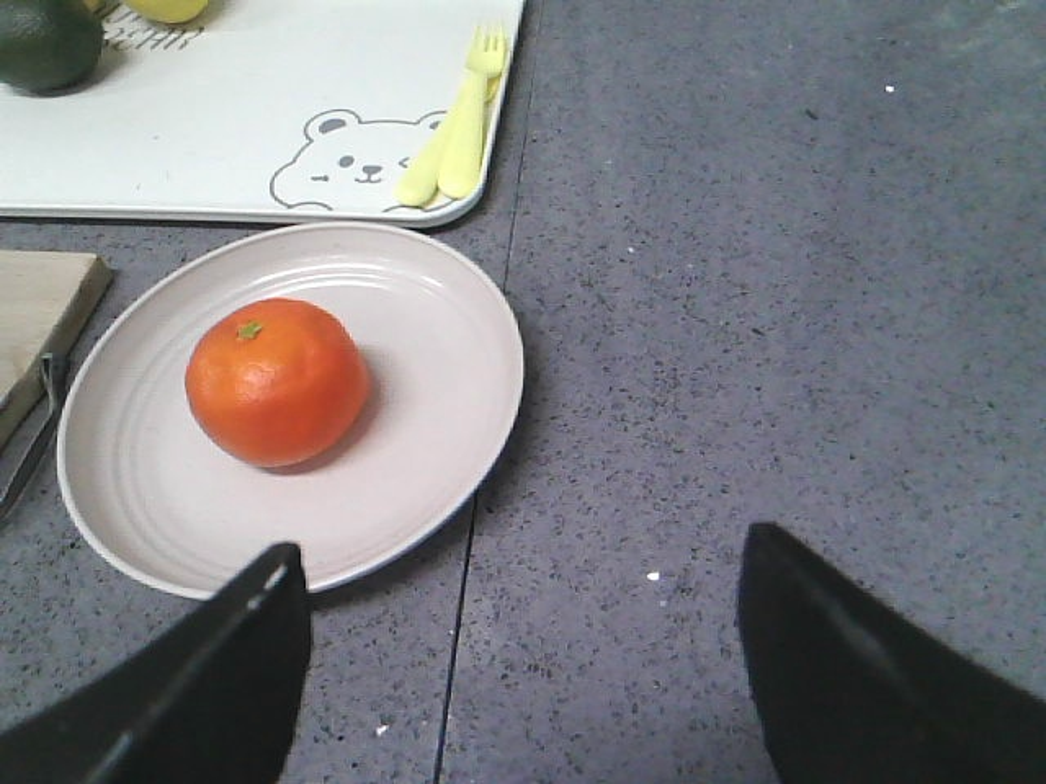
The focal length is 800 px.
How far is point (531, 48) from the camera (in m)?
0.545
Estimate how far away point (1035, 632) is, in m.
0.283
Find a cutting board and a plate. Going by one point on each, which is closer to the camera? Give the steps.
Cutting board: at (259, 110), depth ≈ 51.7 cm
Plate: at (172, 510), depth ≈ 33.9 cm
Comparison: 33.9 < 51.7
Closer to the camera: plate
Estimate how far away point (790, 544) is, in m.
0.106
